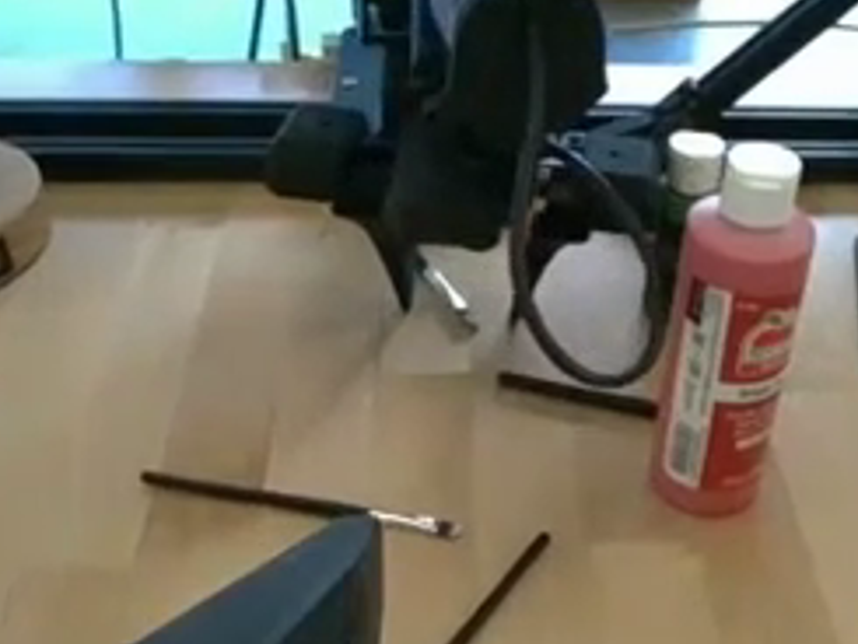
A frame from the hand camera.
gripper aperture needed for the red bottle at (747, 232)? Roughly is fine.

Somewhere near 44 mm.

